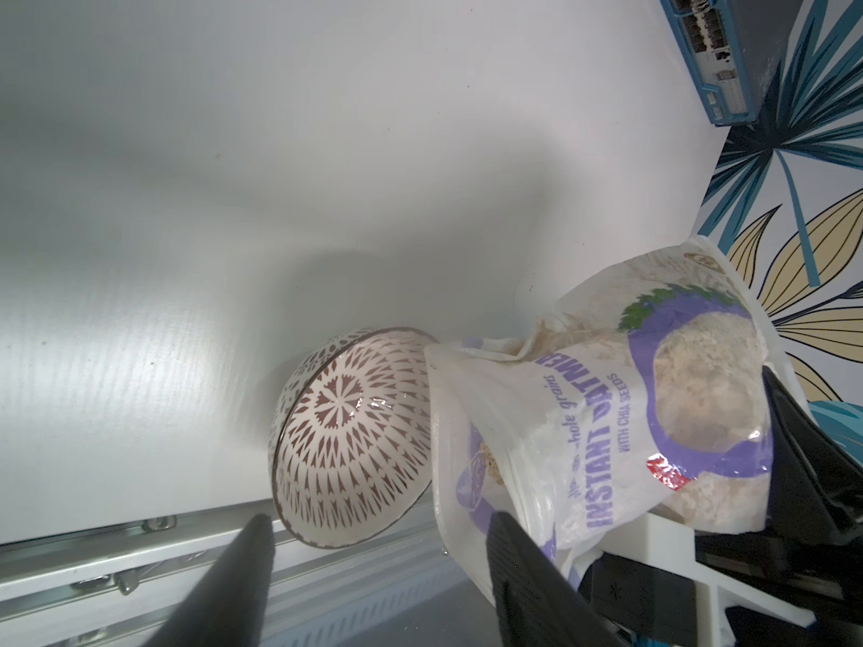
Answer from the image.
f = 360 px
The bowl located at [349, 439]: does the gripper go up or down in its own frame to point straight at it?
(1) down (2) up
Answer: (1)
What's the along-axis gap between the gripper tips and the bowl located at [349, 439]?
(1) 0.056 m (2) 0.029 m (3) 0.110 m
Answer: (3)
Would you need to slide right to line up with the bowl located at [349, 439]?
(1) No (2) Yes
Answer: (1)
